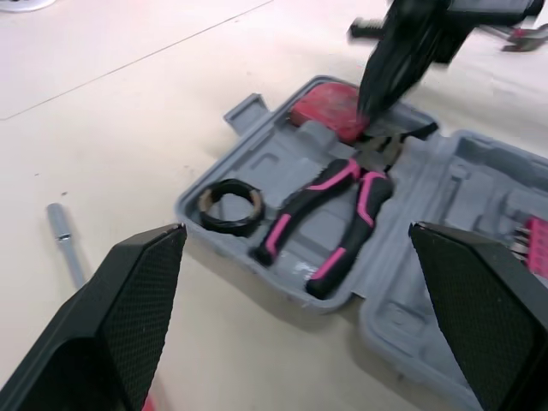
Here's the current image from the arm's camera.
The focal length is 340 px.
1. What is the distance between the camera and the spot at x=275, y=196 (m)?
0.228 meters
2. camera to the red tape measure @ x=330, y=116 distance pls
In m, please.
0.279 meters
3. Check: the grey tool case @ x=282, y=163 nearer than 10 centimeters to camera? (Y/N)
N
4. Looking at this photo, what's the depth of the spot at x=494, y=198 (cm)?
22.9 centimeters
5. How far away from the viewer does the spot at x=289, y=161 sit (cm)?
25.2 centimeters
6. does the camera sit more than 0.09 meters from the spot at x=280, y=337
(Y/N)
Y
